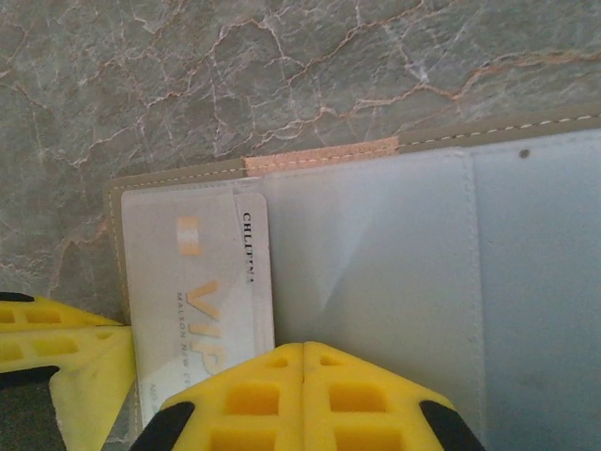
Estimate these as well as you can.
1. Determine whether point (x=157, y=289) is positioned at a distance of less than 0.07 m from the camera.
No.
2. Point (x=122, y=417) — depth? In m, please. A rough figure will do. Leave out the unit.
0.14
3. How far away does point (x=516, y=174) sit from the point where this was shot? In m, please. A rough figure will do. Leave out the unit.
0.08
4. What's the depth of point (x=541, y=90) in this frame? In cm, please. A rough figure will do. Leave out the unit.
8
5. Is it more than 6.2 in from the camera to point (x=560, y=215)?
No.
